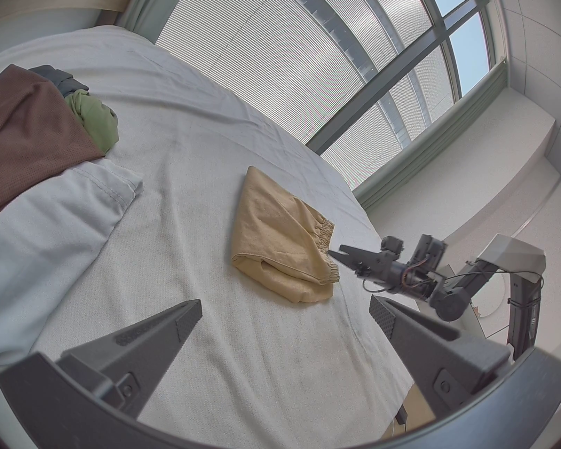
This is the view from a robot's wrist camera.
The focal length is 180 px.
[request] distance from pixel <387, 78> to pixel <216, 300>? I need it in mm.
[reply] 1664 mm
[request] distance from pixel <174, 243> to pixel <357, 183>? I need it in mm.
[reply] 1894 mm
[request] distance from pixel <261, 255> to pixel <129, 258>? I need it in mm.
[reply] 170 mm
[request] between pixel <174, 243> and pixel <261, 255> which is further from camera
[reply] Pixel <261, 255>
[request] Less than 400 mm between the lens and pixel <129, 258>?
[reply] Yes
